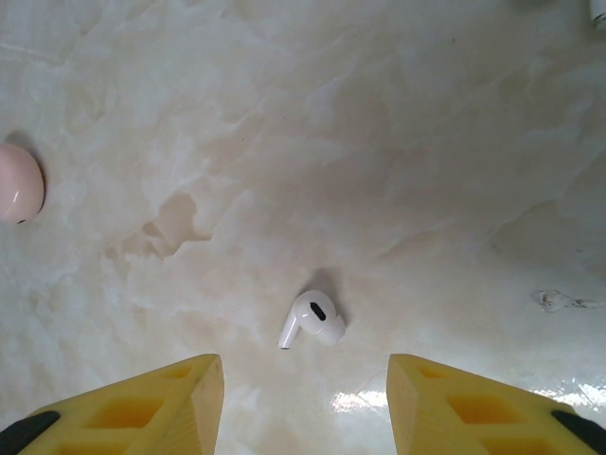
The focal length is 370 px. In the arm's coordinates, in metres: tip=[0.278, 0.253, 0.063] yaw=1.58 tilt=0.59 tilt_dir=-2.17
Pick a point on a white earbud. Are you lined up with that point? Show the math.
White earbud: at (312, 313)
Where the gripper would land: (374, 308)
Offset right in the image ~ -0.023 m
Offset up in the image ~ -0.004 m
Image right, in the arm's axes = (cos(yaw), sin(yaw)) = (cos(1.58), sin(1.58)) = (-0.009, 1.000)
Image up, in the arm's axes = (-sin(yaw), cos(yaw)) = (-1.000, -0.009)
Move = offset right * image right + offset up * image up = -0.023 * (-0.009, 1.000) + (-0.004) * (-1.000, -0.009) = (0.004, -0.023) m
New position = tip + move = (0.278, 0.253) + (0.004, -0.023) = (0.282, 0.230) m
Length of the move = sqrt(0.004**2 + (-0.023)**2) = 0.023 m
Lined up (within 0.02 m)? 0.023 >= 0.02, so no
